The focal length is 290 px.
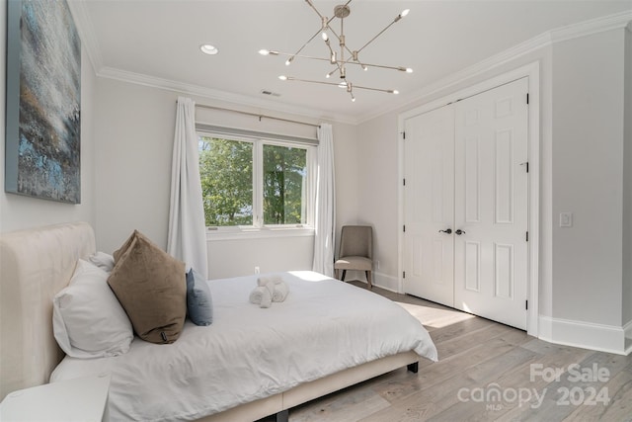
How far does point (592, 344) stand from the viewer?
2.40 metres

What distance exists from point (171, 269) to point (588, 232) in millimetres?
3146

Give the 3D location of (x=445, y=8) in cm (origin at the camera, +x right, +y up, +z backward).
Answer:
(96, 149, -215)

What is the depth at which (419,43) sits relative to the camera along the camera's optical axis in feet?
8.59

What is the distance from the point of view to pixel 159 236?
132 inches

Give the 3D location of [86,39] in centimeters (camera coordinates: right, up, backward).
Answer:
(-189, 141, -240)

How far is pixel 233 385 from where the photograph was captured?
4.74ft

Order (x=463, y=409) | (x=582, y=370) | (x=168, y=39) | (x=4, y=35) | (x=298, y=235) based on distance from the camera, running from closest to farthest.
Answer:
(x=4, y=35) < (x=463, y=409) < (x=582, y=370) < (x=168, y=39) < (x=298, y=235)

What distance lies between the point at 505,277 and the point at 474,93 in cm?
194

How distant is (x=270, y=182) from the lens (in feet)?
13.6

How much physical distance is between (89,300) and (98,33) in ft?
7.67

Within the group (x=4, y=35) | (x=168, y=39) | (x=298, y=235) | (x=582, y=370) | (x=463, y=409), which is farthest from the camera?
(x=298, y=235)

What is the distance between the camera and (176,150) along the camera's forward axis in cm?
333

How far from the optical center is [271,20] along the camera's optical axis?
90.0 inches

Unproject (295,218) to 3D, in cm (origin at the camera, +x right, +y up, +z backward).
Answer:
(-31, -12, -441)

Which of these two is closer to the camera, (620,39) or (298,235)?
(620,39)

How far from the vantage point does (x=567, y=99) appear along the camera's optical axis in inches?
97.5

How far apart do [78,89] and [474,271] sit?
12.8ft

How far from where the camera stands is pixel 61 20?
1664 mm

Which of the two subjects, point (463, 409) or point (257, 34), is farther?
point (257, 34)

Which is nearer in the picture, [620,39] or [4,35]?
[4,35]

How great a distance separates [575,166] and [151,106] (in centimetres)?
421

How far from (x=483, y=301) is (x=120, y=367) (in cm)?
319
